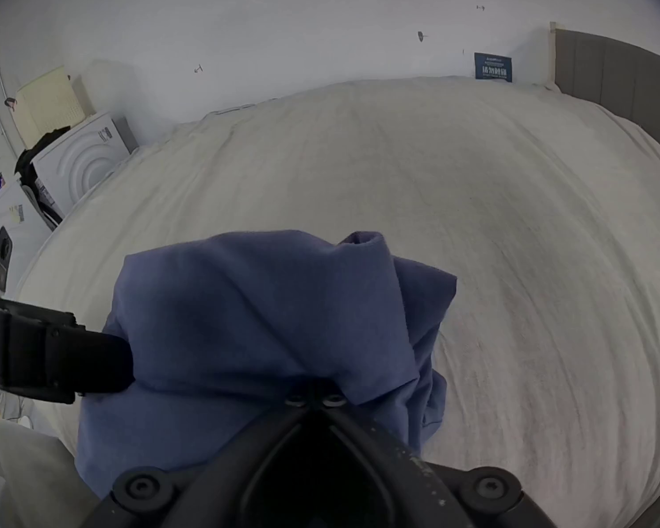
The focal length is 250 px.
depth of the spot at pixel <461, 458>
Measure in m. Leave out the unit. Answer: 0.083
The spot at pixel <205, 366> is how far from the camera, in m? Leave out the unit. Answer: 0.108
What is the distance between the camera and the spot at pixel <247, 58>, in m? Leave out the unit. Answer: 0.817
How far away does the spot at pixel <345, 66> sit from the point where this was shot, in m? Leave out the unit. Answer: 0.824
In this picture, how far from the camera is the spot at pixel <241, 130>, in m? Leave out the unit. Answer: 0.483
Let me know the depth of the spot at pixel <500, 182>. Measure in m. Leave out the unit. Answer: 0.200
